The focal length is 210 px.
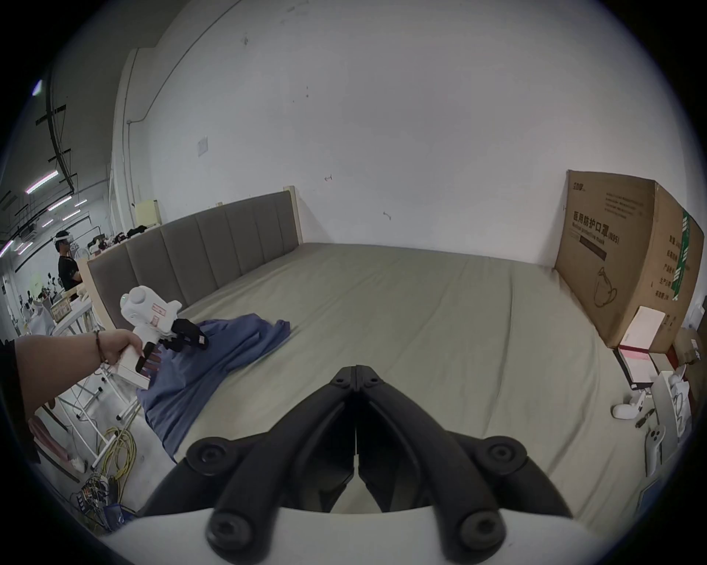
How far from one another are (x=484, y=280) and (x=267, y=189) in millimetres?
1399

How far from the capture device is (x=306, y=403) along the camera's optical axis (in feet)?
0.246

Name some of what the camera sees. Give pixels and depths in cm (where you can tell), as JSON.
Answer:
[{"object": "person", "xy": [66, 263]}, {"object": "shirt", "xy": [230, 355], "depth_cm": 42.6}, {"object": "large cardboard box", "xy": [626, 260]}]

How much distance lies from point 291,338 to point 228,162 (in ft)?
5.364

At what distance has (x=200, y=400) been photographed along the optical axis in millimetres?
320

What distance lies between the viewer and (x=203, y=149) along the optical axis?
1376 millimetres

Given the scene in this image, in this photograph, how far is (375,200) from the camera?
3.395 ft

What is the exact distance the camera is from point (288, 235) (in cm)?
120.4

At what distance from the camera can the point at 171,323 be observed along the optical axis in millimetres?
341

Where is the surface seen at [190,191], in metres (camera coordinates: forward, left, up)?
(1.736, 1.832, 1.024)

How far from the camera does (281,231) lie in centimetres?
114.0

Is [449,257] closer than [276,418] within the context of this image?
No

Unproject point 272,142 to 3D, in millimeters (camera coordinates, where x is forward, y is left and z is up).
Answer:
(1103, 531, 916)

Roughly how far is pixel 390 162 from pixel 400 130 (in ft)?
0.566

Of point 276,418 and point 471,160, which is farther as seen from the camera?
point 471,160

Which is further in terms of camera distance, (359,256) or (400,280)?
(359,256)

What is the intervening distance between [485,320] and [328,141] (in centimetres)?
111.8

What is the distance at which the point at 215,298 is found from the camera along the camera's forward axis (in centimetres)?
73.6
